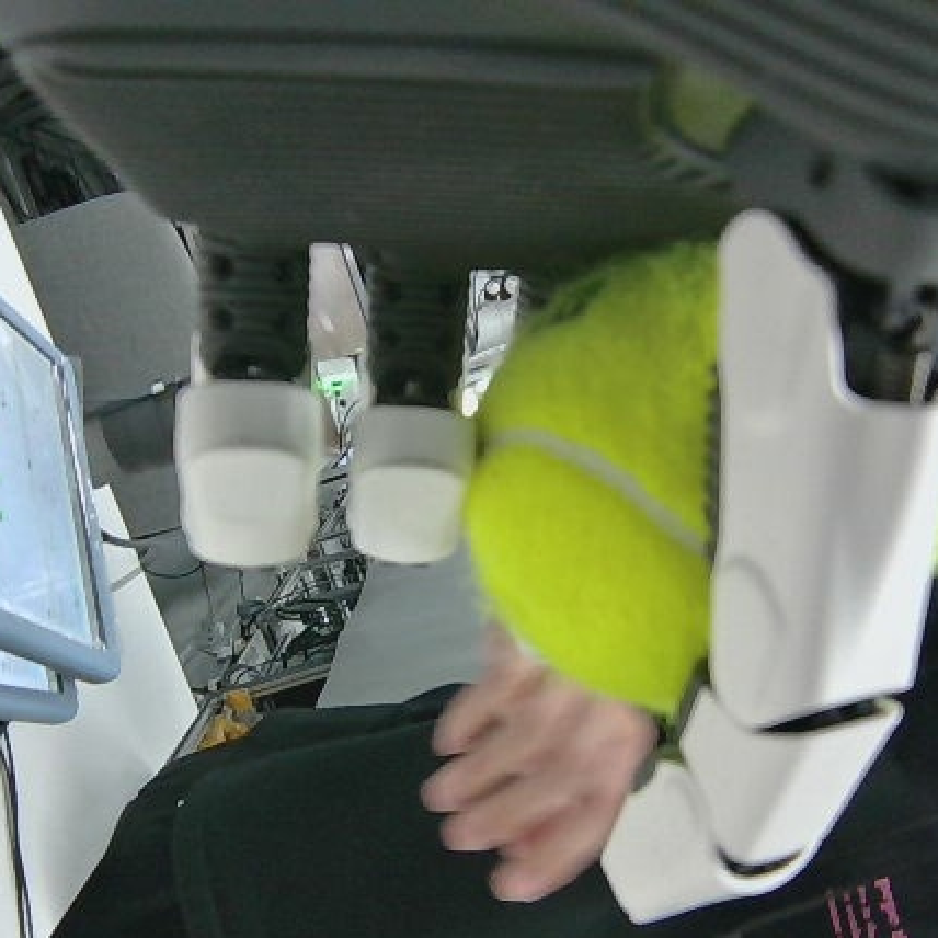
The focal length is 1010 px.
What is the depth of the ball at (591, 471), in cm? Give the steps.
Actual size ≈ 4.8 cm
Edge pixels: (581, 685), (601, 269)
Size in pixels = √((601 − 581)² + (685 − 269)²) = 416 px
Distance = focal length × actual size / size in pixels = 1010 × 4.8 / 416 = 11.7 cm
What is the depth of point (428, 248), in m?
0.109
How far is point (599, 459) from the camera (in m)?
0.108
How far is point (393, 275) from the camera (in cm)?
14.3
